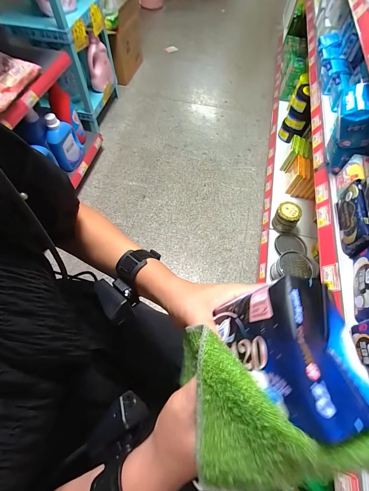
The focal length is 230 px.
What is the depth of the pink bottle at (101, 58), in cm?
135.4
